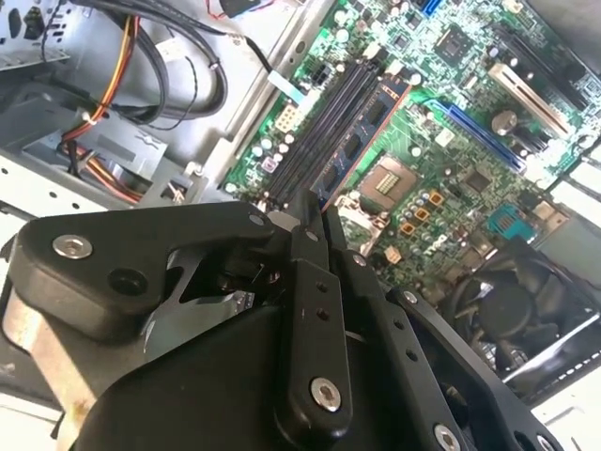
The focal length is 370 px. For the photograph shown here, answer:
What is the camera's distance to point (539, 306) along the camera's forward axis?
25.5 centimetres

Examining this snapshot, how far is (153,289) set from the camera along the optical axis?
70 mm

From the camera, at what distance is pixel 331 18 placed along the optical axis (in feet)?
0.86

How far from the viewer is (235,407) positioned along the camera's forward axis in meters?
0.06

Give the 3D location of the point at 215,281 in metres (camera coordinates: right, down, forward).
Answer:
(-0.024, 0.016, 0.106)

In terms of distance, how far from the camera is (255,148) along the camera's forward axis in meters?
0.30

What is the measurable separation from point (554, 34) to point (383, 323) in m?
0.30

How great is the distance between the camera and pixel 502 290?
285mm

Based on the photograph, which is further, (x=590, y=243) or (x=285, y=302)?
(x=590, y=243)

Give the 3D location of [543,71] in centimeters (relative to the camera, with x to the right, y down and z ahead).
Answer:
(18.5, -11.6, 27.9)

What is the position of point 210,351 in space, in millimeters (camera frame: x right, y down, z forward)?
(-17, 24, 69)

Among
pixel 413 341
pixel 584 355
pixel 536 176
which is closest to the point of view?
pixel 413 341

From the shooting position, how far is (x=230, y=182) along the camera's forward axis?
322 mm

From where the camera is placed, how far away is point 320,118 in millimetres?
291

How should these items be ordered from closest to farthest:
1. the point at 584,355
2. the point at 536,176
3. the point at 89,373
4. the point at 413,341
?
the point at 89,373 < the point at 413,341 < the point at 584,355 < the point at 536,176

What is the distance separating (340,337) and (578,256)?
0.29 m

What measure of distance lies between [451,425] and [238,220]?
0.07 metres

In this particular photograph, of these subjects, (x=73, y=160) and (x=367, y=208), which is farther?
(x=367, y=208)

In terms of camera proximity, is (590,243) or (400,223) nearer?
(590,243)

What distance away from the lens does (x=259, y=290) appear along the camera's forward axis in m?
0.11

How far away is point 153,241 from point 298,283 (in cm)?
3.4

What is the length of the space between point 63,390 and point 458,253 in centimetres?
36.3
